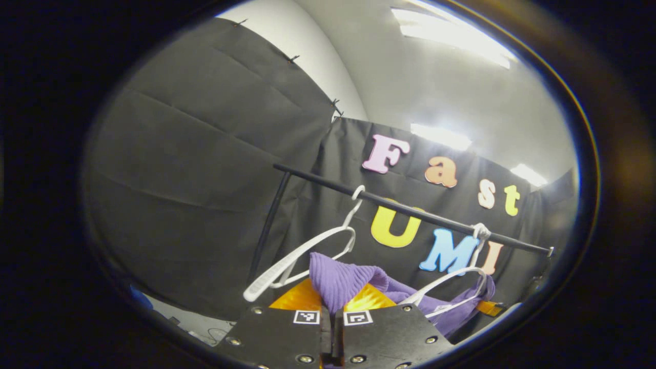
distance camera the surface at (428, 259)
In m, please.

About 0.735 metres.

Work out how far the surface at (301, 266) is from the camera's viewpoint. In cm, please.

About 86.6 centimetres.

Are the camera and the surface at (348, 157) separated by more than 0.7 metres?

Yes.

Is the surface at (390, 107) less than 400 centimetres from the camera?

Yes.

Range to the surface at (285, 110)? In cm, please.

About 87.5 centimetres.

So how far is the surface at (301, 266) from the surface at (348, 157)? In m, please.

About 0.882 metres.

